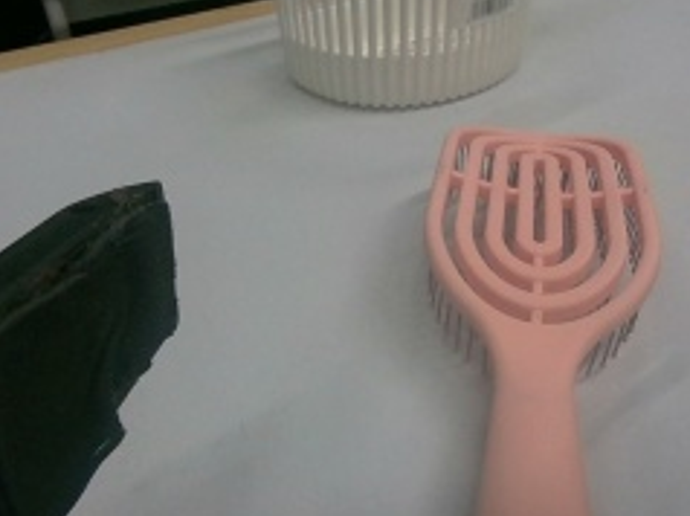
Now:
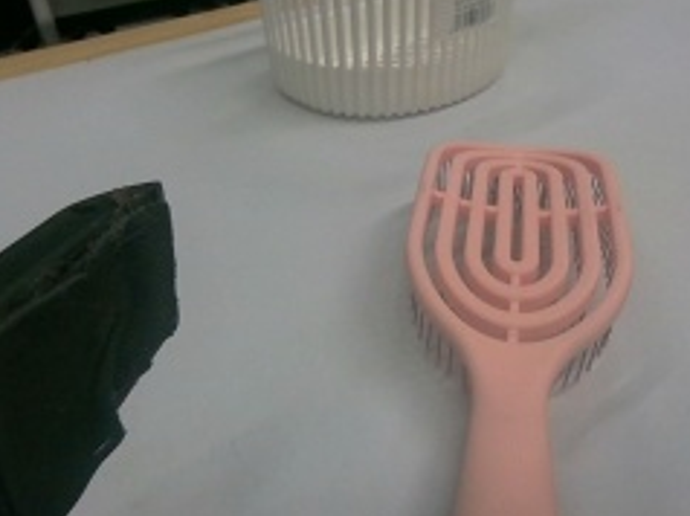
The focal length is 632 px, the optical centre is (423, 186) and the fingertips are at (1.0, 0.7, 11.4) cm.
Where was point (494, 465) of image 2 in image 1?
[520, 447]
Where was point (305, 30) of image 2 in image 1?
[321, 18]
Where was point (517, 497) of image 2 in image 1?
[544, 481]
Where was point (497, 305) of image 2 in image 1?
[520, 286]
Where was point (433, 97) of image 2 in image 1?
[449, 87]
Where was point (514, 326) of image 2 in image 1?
[538, 307]
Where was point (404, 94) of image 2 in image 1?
[420, 84]
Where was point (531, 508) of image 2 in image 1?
[560, 493]
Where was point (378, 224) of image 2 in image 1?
[393, 212]
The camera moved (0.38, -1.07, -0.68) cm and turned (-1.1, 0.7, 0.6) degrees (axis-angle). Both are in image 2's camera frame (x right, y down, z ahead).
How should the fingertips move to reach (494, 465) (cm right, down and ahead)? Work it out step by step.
Same point in image 1: (520, 447)
Lens distortion: small
Without the rotation = (520, 447) rotated by (1.1, -0.7, -0.6) degrees = (514, 431)
Disparity in y = 431 − 465 = -34 px
Pixels from centre = 431 − 186 = 245 px
Depth = (focal length × move down − pixels from centre × move ahead) / disparity = (632 × (-1.07) − 245 × (-0.68)) / (-34) = (-676.24 − (-166.6)) / (-34) = -509.64 / (-34) = 15.0 cm
Right of the camera = (x − centre x) × depth / focal length = (494 − 423) × 15.0 / 632 = 1.7 cm
Down from the camera = (y − centre y) × depth / focal length = (465 − 186) × 15.0 / 632 = 6.6 cm
Offset = (right, down, depth) − fingertips = (1.7, 6.6, 15.0) − (1.0, 0.7, 11.4) = (0.7, 5.9, 3.6) cm
Between the fingers? no
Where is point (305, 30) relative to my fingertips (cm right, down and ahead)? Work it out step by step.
Same point in image 1: (321, 18)
Lens distortion: small
Without the rotation = (321, 18) rotated by (1.1, -0.7, -0.6) degrees = (311, 6)
Disparity in y = 6 − 30 = -24 px
Pixels from centre = 6 − 186 = -180 px
Depth = (focal length × move down − pixels from centre × move ahead) / disparity = (632 × (-1.07) − (-180) × (-0.68)) / (-24) = (-676.24 − 122.4) / (-24) = -798.64 / (-24) = 33.3 cm
Right of the camera = (x − centre x) × depth / focal length = (305 − 423) × 33.3 / 632 = -6.2 cm
Down from the camera = (y − centre y) × depth / focal length = (30 − 186) × 33.3 / 632 = -8.2 cm
Offset = (right, down, depth) − fingertips = (-6.2, -8.2, 33.3) − (1.0, 0.7, 11.4) = (-7.2, -8.9, 21.9) cm
Between the fingers? no
